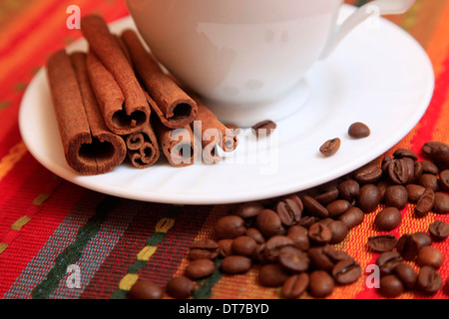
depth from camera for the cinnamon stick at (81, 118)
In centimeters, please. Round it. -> 26 centimeters
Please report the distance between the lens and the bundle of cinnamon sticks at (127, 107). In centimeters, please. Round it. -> 26 centimeters
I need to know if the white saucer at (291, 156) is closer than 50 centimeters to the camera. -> yes
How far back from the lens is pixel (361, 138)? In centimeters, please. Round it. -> 26 centimeters
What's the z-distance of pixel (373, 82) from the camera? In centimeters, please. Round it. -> 30 centimeters
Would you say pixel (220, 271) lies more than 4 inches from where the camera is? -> yes
